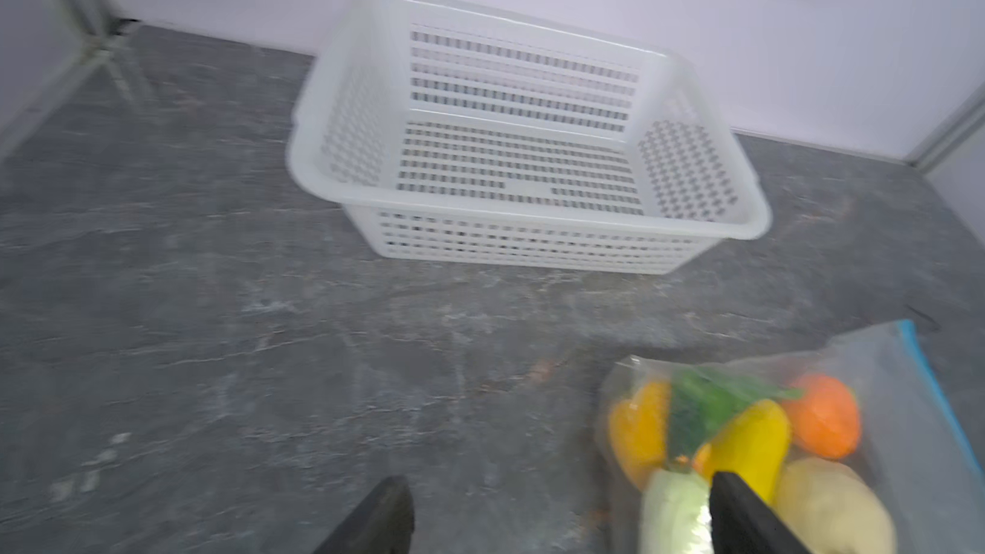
**Give the straight-line distance between the basket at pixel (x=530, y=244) and the tool tip.**
24 centimetres

**Tell me the horizontal and vertical moves to align the end effector with the zip-top bag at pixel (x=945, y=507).**
33 centimetres to the right; 23 centimetres down

**From the tips of the fingers, how far forward along the approach axis is the zip-top bag?**
15 centimetres

